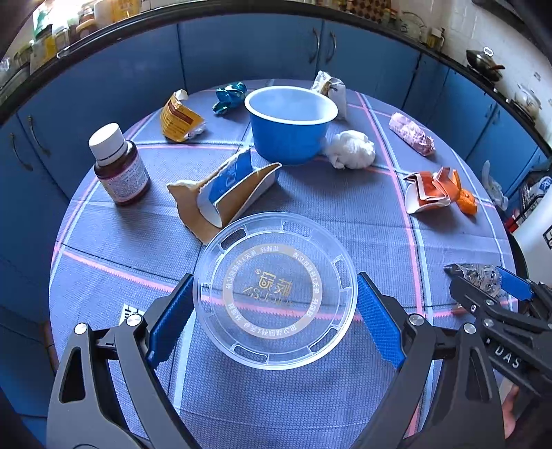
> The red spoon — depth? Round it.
red spoon not visible
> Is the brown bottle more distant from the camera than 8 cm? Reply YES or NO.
YES
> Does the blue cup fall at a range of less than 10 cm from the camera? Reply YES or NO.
NO
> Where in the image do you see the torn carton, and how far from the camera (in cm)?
[227, 193], 14 cm
